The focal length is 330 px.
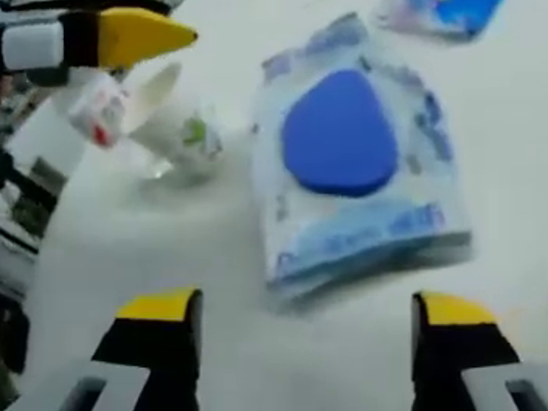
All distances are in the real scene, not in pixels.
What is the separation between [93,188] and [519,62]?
19.56 inches

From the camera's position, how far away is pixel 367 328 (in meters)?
0.153

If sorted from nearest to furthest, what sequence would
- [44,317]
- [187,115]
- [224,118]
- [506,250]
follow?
[506,250]
[187,115]
[224,118]
[44,317]

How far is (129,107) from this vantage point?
9.87 inches

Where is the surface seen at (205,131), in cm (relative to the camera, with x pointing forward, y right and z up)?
(24.7, -5.3, 5.6)

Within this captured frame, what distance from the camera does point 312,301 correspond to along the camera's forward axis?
0.577 feet

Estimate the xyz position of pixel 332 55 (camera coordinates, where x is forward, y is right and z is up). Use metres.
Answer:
(0.245, 0.047, 0.122)

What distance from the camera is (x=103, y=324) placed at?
0.267 m

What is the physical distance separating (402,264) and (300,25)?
0.290 meters

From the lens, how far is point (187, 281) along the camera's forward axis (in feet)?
0.771

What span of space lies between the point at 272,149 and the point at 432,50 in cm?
14.5

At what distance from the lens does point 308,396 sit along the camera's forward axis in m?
0.151

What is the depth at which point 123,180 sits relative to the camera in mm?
371

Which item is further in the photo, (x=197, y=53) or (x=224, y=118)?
(x=197, y=53)

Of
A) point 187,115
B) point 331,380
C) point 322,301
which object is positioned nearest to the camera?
point 331,380

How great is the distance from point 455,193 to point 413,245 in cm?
4.0

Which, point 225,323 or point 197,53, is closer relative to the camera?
point 225,323

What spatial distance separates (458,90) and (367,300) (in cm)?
14.4

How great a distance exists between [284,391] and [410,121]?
0.565 feet

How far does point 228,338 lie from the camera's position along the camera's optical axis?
19.3cm

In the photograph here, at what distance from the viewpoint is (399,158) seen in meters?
0.175

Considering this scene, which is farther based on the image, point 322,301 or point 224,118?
point 224,118

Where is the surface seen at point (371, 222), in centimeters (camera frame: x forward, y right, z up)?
(16.2, 4.9, -0.9)
